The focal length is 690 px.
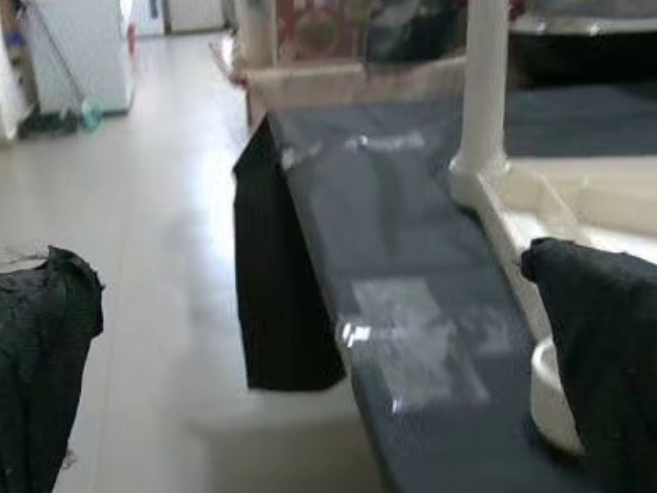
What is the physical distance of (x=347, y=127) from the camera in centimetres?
88.9

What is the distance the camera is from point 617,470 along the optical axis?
8.4 centimetres

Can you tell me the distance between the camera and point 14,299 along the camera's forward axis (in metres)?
0.081

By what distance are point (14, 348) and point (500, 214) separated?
1.747ft

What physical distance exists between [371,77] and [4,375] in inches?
52.45

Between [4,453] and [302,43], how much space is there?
1.325m

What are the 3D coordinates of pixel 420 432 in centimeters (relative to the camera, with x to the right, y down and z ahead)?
(4.7, 9.5, 36.1)

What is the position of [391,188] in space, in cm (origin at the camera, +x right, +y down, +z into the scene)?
(6.2, -5.7, 68.6)

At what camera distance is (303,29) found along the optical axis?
131.6 cm

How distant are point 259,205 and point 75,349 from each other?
0.958m

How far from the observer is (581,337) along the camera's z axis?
0.306 feet

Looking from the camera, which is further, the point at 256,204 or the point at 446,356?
the point at 256,204

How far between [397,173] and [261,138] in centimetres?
33.2

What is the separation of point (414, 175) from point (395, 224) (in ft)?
0.425

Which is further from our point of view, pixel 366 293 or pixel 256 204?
pixel 256 204

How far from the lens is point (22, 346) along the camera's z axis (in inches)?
2.97

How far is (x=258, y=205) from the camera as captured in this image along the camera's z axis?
1.046 metres

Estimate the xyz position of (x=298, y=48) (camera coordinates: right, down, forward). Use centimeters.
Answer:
(-5.7, -38.8, 133.0)

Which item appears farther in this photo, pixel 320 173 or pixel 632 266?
pixel 320 173

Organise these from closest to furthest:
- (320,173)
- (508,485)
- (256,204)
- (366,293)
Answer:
(508,485) < (366,293) < (320,173) < (256,204)

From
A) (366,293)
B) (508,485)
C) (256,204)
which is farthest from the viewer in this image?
(256,204)

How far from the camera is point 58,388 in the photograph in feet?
0.273

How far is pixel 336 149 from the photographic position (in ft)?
2.647
